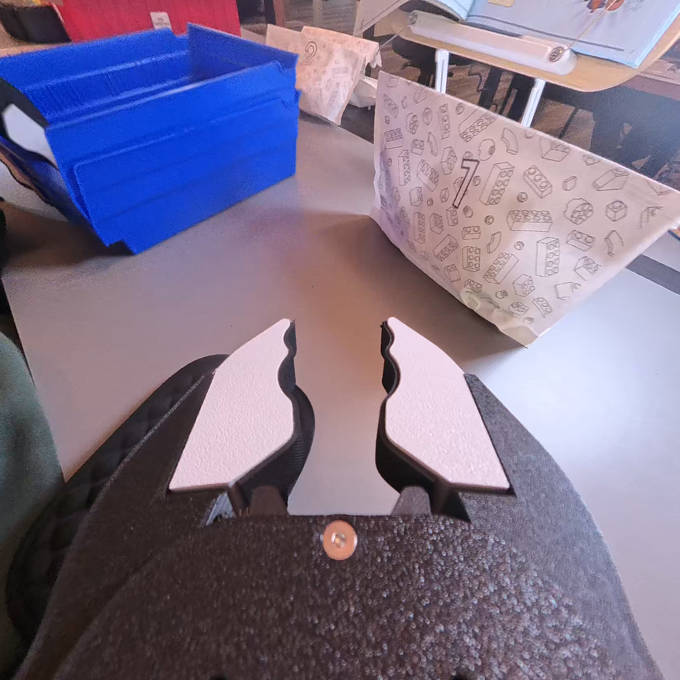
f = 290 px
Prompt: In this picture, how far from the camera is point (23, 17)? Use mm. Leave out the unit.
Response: 670

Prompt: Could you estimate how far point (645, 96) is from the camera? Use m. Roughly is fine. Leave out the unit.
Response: 1.15

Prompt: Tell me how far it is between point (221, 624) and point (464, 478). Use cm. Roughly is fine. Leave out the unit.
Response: 5

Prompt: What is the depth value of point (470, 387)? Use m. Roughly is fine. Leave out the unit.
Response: 0.09

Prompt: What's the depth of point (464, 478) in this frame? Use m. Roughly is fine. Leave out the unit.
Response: 0.06

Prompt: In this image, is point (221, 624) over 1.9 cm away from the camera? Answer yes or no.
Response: yes

